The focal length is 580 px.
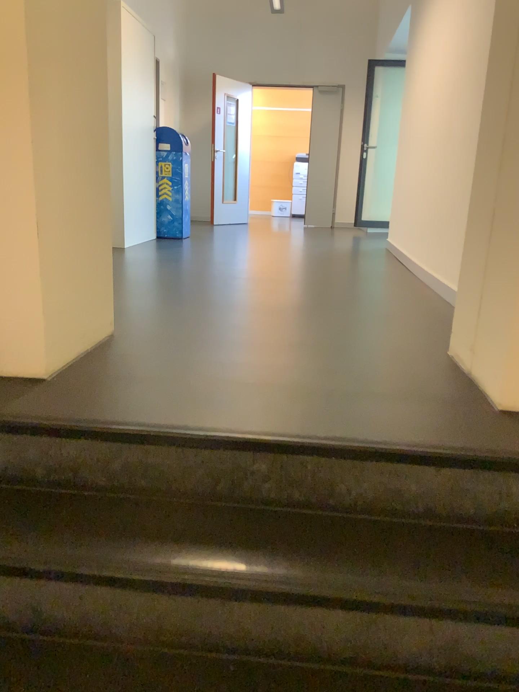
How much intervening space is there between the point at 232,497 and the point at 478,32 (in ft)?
10.1

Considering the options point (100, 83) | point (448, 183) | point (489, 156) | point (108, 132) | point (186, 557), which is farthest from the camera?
point (448, 183)

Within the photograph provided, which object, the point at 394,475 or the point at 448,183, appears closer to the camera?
the point at 394,475

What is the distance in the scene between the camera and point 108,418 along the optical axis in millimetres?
1346

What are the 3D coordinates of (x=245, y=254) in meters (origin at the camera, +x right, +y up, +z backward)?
(-0.10, 0.68, -4.61)

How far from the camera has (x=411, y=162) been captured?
3.90 metres

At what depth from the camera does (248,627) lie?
3.57 feet

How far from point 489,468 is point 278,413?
496mm

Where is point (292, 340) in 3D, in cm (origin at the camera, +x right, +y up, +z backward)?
(12, -1, -211)

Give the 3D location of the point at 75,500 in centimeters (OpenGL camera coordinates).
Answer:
(-41, -37, -130)

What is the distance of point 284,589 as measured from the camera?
1064mm

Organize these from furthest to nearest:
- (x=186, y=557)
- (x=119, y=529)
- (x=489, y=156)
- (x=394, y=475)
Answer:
(x=489, y=156), (x=394, y=475), (x=119, y=529), (x=186, y=557)

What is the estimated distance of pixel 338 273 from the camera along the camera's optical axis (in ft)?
12.5

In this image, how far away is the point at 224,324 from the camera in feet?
7.62

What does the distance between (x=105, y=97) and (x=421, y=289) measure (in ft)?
6.98

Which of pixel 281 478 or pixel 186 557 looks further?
pixel 281 478

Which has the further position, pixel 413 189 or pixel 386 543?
pixel 413 189

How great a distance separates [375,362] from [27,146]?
121 cm

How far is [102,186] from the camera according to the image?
198 cm

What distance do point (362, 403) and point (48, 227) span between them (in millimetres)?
975

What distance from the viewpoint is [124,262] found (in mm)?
3879

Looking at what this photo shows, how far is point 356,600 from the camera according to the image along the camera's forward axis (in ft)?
3.44

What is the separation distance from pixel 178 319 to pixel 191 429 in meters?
1.11
